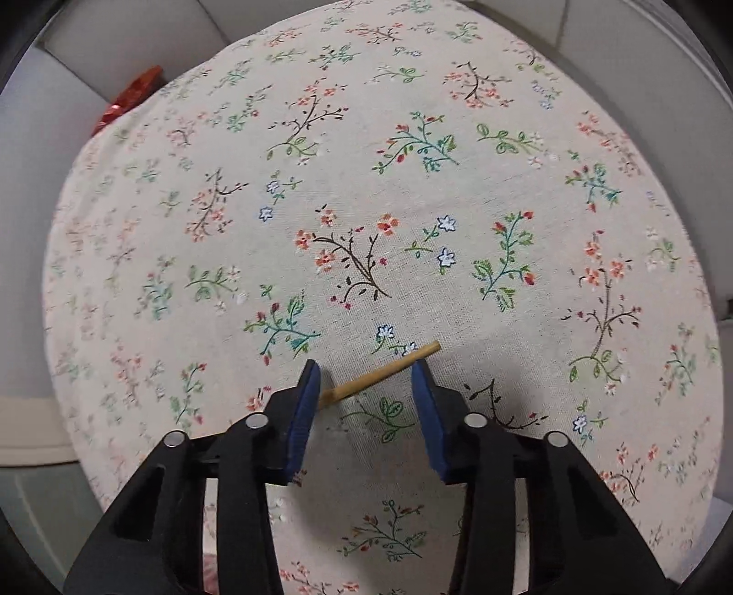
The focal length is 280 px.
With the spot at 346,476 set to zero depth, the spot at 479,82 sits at 2.1 cm.
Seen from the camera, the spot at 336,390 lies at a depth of 12.6 cm.
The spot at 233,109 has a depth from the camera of 17.4 cm.
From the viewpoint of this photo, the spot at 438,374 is 11.8 cm away.
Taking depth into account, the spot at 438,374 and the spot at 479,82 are 18.7 cm apart.
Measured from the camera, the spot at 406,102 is 14.4 cm away.
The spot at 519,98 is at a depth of 13.1 cm.
